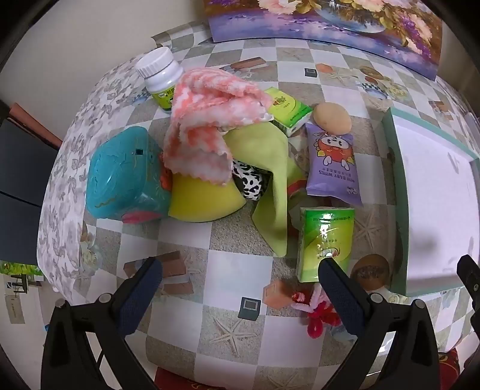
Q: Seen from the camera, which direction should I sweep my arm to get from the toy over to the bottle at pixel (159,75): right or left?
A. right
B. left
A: B
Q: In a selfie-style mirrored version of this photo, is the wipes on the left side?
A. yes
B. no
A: A
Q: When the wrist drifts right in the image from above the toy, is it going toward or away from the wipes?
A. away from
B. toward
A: B
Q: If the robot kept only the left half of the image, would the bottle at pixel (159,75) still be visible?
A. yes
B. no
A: A
